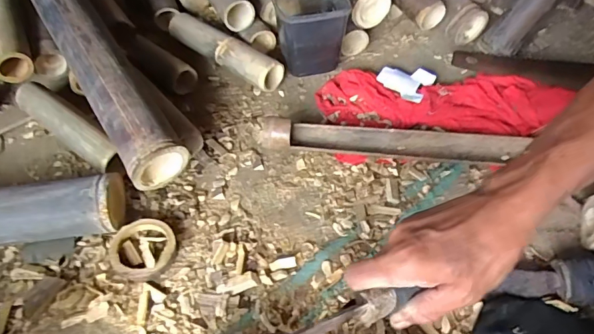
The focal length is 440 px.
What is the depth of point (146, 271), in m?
0.534
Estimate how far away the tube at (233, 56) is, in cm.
78.4
